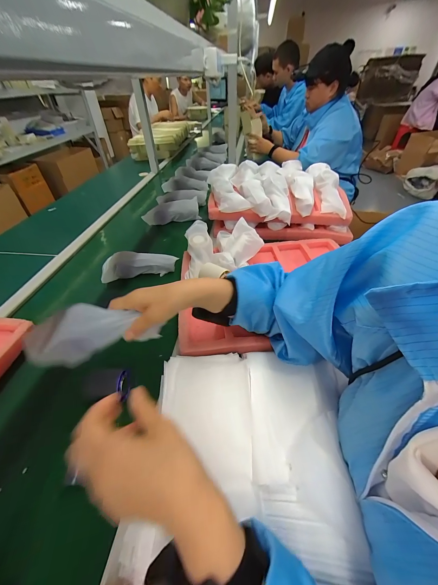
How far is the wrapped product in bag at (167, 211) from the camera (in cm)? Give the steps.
Endpoints: (141, 218), (198, 207)
True span ≈ 21.2 cm
Span in the image = √((198 - 141)² + (218 - 207)²) = 58 px
Focal length ≈ 230 px
Distance = focal length · true span / span in the image = 230 · 21.2 / 58 = 84.1 cm
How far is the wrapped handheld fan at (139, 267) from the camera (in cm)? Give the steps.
Endpoints: (102, 269), (178, 259)
True span ≈ 20.7 cm
Span in the image = √((178 - 102)² + (269 - 259)²) = 77 px
Distance = focal length · true span / span in the image = 230 · 20.7 / 77 = 61.8 cm
